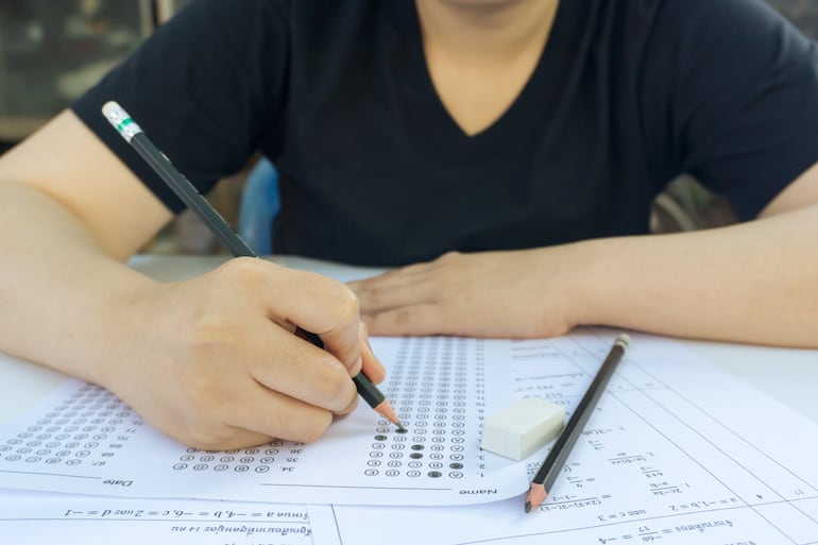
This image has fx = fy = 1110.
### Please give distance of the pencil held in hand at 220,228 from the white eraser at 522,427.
14.7 cm.

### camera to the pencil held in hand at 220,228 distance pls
45.7 cm.

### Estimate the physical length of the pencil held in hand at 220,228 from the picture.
18.4 cm.

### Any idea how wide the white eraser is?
2.0 cm.

